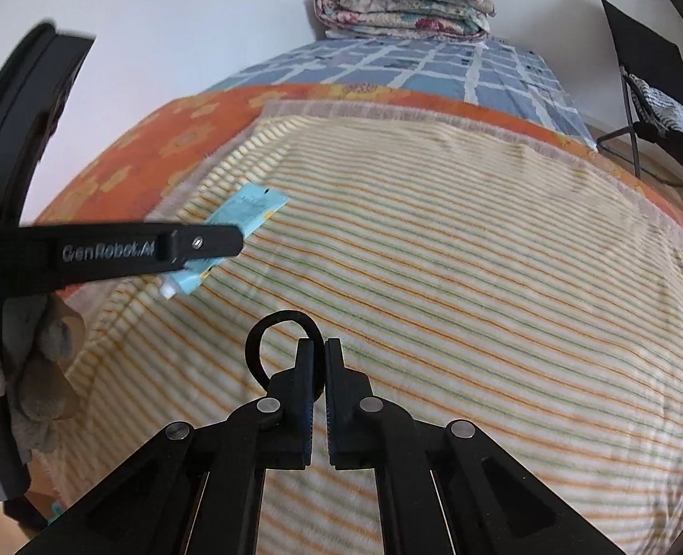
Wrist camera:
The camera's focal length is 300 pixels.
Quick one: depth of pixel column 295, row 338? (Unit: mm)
161
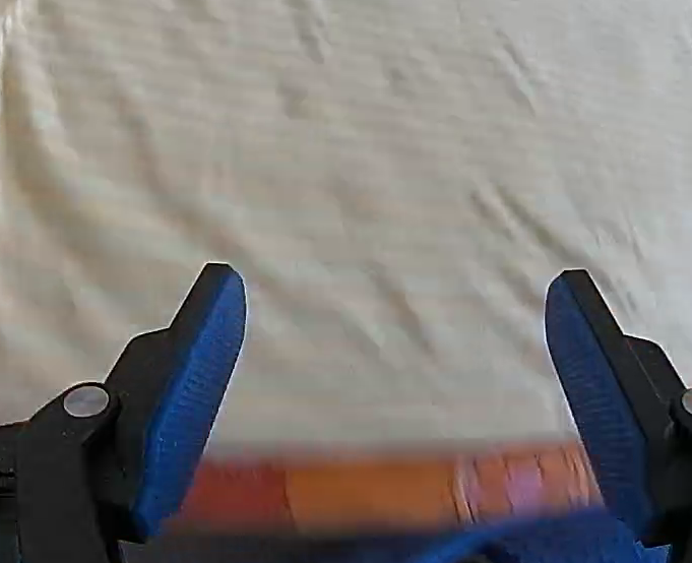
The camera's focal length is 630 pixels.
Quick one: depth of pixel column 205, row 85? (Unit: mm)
213
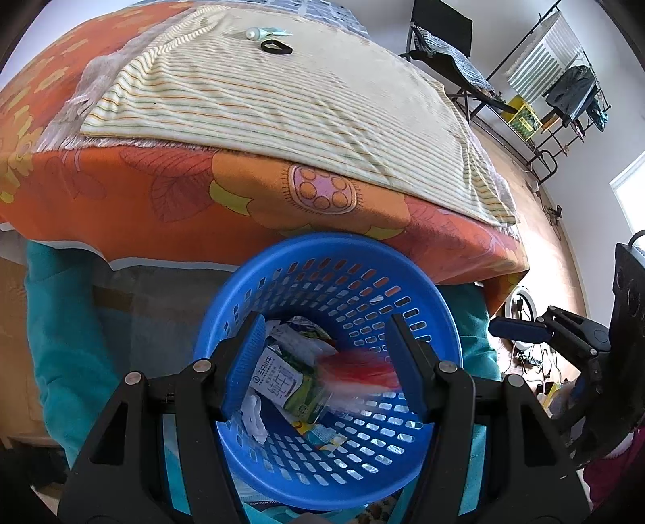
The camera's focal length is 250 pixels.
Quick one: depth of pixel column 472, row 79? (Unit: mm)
900
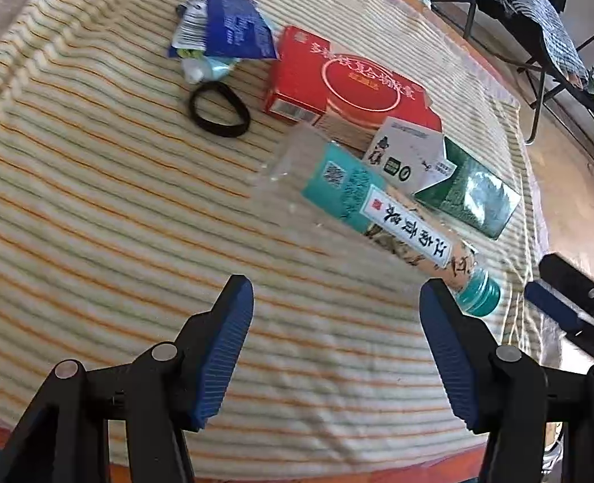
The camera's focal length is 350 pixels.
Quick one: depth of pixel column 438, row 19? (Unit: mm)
471
